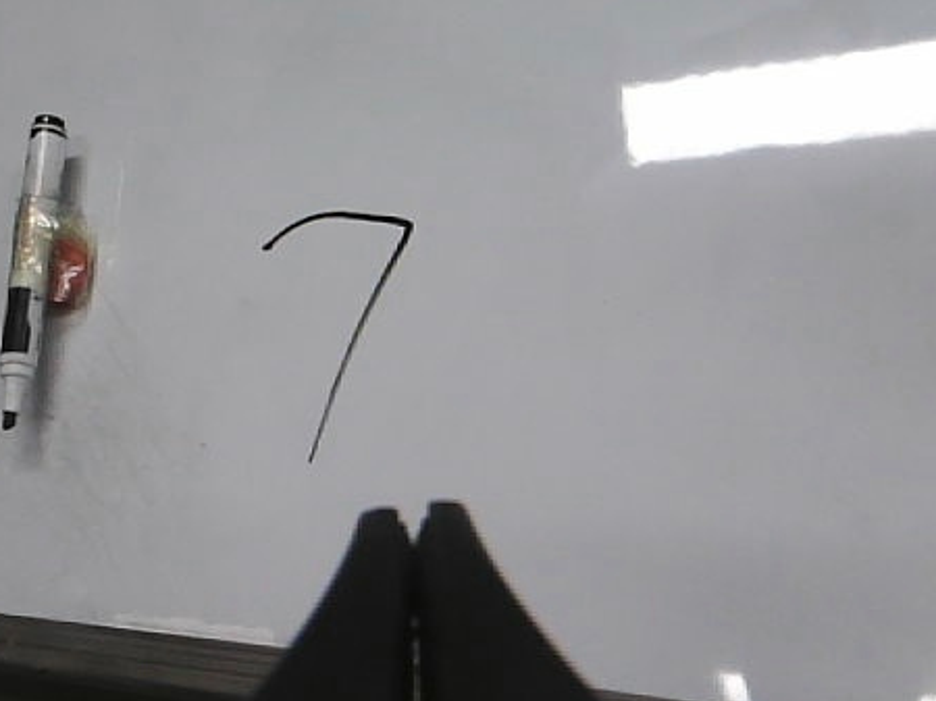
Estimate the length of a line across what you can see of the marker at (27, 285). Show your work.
True size ≈ 13.7 cm
Opposite edges: (9, 430), (49, 114)
Apparent size = √((49 − 9)² + (430 − 114)²) = 319 px
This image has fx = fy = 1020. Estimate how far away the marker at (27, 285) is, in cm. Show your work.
Depth = focal length × true size / apparent size = 1020 × 13.7 / 319 = 43.8 cm
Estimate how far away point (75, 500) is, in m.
0.406
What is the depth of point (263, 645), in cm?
35.4
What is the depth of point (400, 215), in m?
0.388
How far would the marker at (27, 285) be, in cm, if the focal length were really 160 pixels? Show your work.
Depth = focal length × true size / apparent size = 160 × 13.7 / 319 = 6.9 cm
